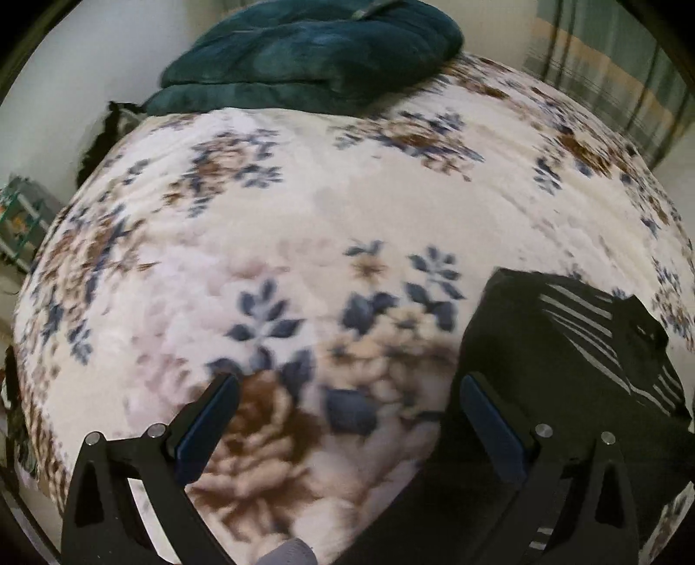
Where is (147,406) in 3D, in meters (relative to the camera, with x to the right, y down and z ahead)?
(-0.185, 0.104, 0.179)

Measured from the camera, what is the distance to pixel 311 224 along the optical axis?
26.3 cm

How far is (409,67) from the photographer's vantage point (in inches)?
13.61

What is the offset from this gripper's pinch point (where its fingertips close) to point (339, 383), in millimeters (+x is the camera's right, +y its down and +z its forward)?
(-6, 33, 66)

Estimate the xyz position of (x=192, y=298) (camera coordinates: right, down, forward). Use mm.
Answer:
(-151, 5, 228)

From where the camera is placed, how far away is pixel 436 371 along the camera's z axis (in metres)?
0.199

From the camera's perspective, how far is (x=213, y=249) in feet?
0.831

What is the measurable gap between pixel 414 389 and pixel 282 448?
0.111 metres

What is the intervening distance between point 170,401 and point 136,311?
112mm

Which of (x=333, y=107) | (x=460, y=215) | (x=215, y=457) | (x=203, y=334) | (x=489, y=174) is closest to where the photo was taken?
(x=215, y=457)

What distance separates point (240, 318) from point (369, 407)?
0.431ft

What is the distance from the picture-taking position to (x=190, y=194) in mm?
296

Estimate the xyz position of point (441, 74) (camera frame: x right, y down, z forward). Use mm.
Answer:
(225, -527, 450)

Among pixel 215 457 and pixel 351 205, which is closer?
pixel 215 457

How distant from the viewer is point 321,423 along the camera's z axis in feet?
0.600

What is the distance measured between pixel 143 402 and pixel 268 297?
0.540ft

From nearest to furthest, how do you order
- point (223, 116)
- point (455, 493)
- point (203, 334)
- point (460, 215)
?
point (455, 493) → point (203, 334) → point (460, 215) → point (223, 116)

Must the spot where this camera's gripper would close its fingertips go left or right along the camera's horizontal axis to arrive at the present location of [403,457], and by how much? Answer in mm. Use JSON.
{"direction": "right", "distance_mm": 42}

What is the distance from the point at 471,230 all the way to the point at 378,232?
10.2cm

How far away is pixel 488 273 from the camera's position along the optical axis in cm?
23.8

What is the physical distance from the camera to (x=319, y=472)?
16.4 centimetres

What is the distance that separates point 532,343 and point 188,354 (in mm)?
303

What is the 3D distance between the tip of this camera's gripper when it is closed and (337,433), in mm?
84

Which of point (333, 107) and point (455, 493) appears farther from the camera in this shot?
point (333, 107)

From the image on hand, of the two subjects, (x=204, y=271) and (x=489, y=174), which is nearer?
(x=204, y=271)

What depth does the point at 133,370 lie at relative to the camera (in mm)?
193

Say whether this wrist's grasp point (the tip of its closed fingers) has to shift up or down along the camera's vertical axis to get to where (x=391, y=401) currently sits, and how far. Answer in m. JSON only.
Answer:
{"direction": "down", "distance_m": 0.047}
